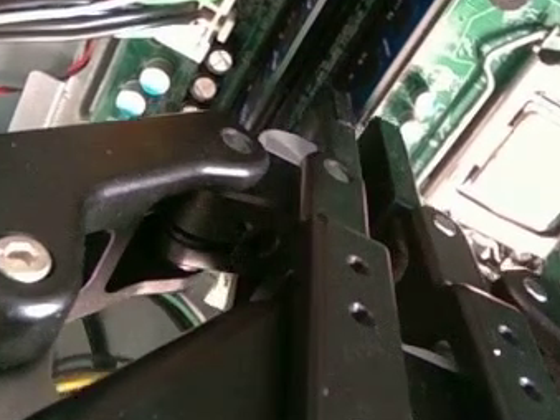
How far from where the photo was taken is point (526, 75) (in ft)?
0.56

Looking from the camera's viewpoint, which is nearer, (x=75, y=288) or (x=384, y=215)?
(x=75, y=288)

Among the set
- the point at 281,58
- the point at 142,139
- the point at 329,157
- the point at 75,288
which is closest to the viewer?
the point at 75,288

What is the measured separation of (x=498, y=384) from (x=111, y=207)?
0.06m

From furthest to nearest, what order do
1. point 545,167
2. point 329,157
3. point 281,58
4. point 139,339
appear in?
1. point 139,339
2. point 545,167
3. point 281,58
4. point 329,157

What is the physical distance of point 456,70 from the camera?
17.5 centimetres

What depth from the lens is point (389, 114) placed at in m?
0.18

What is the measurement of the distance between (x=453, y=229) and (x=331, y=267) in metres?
0.05

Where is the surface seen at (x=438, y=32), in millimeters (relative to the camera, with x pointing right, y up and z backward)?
(42, 47, -169)

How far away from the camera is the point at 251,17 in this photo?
0.537ft

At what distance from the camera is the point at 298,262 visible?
0.10 m

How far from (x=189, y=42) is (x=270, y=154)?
0.04 metres

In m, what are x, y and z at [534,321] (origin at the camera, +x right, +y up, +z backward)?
(0.045, -0.019, -0.114)

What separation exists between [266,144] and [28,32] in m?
0.05

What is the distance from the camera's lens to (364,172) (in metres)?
0.15

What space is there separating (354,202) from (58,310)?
6.1 centimetres

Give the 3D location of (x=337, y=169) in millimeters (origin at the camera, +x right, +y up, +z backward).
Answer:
(11, 8, -125)

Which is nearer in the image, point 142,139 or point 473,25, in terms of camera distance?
point 142,139

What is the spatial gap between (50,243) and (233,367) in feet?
0.09

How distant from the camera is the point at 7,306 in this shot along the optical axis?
0.229ft

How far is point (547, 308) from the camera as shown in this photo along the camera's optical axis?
0.12m

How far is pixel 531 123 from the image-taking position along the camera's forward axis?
0.18 m

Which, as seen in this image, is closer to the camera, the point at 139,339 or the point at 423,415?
the point at 423,415
